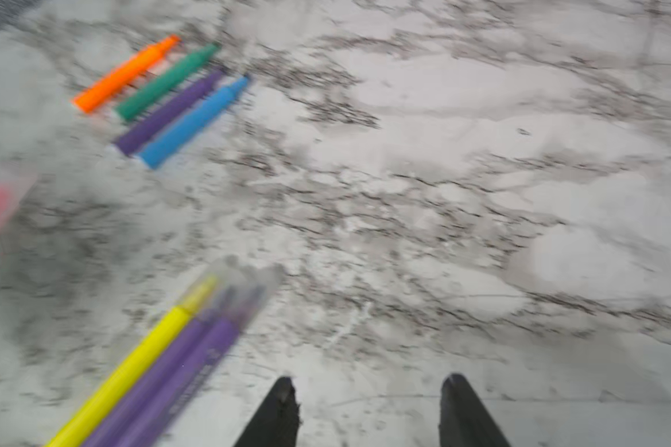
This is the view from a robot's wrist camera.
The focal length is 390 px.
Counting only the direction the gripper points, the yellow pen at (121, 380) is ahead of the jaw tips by 8.4 cm.
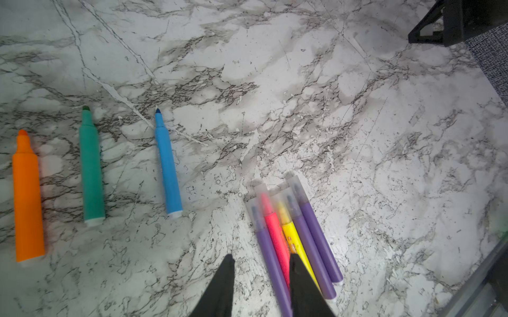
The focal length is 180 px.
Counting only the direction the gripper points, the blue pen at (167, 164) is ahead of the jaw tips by 11.1 cm.
